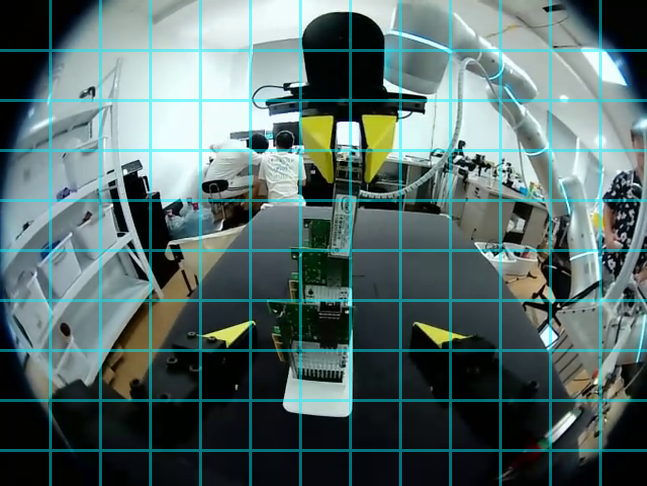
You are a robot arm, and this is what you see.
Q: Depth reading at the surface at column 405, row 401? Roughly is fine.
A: About 201 mm.
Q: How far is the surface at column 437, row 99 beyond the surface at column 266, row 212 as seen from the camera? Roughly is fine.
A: About 1537 mm.
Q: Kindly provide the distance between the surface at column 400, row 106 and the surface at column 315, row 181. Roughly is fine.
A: About 2375 mm.
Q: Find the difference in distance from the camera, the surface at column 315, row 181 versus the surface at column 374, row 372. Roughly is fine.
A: About 2182 mm.
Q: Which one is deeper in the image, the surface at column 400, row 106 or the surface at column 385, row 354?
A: The surface at column 385, row 354.
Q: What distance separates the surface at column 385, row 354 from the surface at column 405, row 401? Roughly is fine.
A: About 77 mm.
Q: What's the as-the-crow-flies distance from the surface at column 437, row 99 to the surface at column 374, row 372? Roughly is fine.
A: About 3345 mm.
